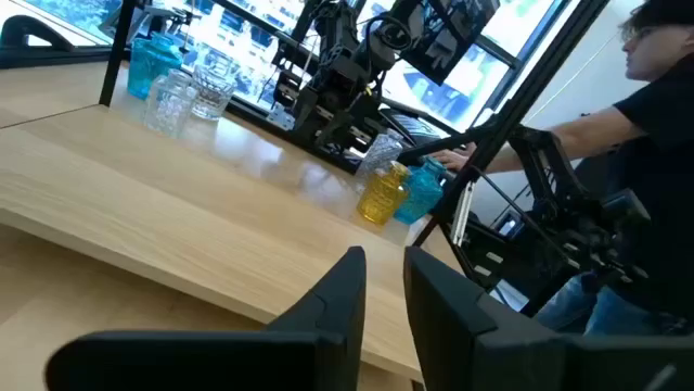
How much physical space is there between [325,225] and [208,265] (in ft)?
0.541

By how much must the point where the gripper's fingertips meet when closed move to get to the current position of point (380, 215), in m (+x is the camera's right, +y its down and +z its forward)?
(0.042, 0.009, 0.498)

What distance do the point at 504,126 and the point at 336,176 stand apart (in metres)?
0.368

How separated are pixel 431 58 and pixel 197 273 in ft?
4.124

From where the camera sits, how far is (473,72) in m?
3.687

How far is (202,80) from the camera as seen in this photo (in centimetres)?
59.1

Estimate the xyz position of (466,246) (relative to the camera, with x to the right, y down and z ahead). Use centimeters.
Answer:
(28.0, 11.1, 84.0)

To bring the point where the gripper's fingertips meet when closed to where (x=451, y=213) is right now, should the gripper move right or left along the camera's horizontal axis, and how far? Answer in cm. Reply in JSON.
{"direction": "right", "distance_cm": 21.9}

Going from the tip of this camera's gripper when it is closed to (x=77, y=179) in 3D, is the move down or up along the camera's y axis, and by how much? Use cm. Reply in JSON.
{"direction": "up", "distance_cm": 3.4}

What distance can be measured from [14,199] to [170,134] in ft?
0.989

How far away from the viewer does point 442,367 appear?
0.072 m

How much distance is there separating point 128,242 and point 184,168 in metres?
0.131

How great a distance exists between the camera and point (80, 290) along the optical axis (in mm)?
231

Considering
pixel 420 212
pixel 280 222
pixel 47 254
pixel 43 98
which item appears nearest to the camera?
pixel 47 254

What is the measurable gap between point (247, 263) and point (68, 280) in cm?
11.6

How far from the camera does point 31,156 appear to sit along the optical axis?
0.256m

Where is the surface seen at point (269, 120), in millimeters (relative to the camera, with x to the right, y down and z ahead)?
(-171, -169, 748)

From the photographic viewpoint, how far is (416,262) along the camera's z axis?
0.092 m

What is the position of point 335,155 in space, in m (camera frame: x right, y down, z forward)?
(-0.031, -0.095, 0.765)

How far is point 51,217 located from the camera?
0.720 feet

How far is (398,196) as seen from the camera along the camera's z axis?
59.9 centimetres

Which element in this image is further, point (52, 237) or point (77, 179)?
point (77, 179)

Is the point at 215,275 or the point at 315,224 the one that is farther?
the point at 315,224

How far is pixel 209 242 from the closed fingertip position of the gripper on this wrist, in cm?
20.3

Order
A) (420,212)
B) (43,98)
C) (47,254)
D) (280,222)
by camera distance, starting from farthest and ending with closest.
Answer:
(420,212)
(43,98)
(280,222)
(47,254)

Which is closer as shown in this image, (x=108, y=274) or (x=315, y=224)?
(x=108, y=274)

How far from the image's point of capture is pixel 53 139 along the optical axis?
0.940ft
